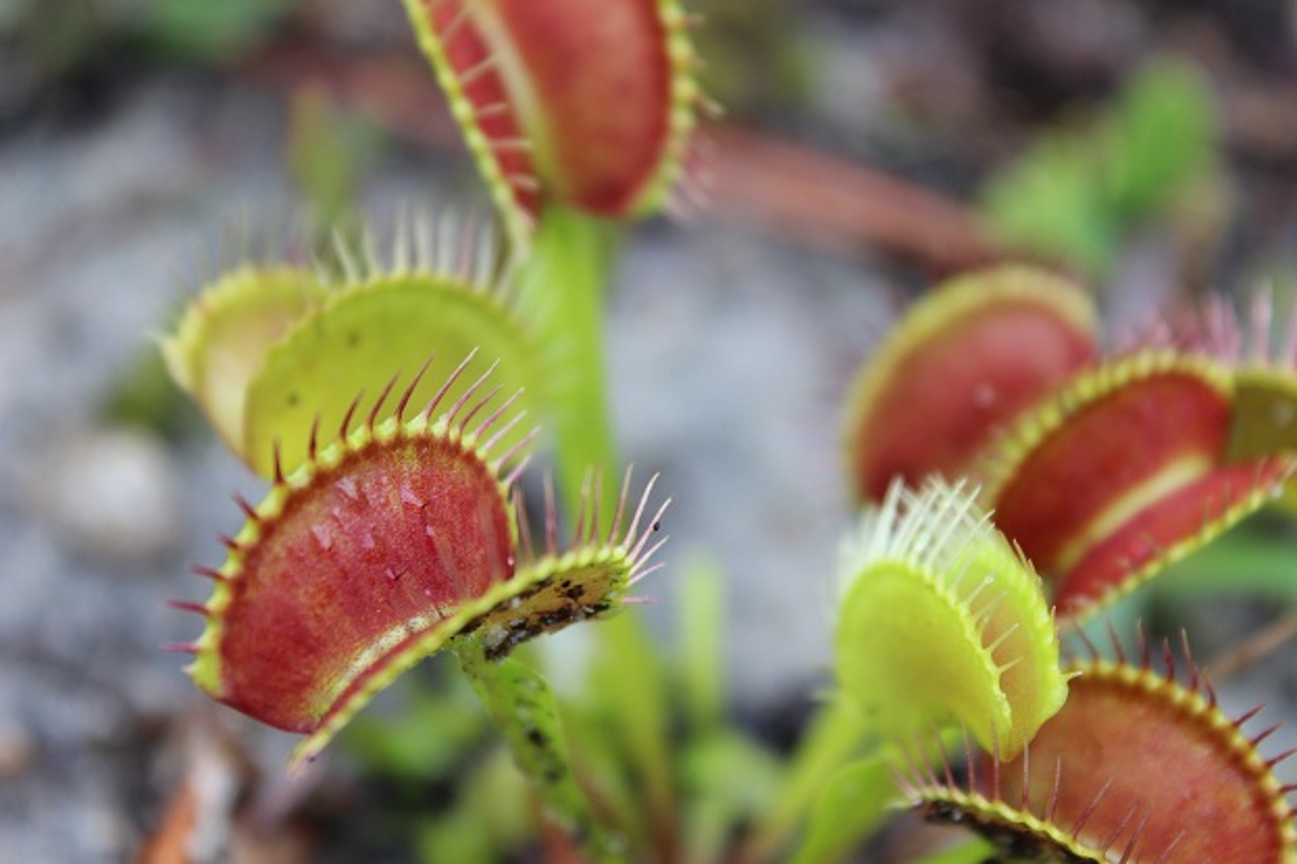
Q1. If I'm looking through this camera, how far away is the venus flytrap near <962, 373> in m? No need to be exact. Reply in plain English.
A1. Looking through the camera, the venus flytrap near <962, 373> is about 0.13m away.

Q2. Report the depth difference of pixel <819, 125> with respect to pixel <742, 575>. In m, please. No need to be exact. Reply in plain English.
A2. The camera's distance to pixel <819, 125> is greater than its distance to pixel <742, 575> by 0.03m.

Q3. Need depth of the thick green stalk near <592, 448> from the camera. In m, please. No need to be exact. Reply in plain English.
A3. Seen from the camera, the thick green stalk near <592, 448> lies at a depth of 0.14m.

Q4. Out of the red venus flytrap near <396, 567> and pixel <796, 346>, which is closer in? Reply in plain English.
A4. For the red venus flytrap near <396, 567> versus pixel <796, 346>, closer to the camera is the red venus flytrap near <396, 567>.

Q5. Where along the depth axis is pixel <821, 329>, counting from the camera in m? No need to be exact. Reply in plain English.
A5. The photo places pixel <821, 329> at a depth of 0.19m.

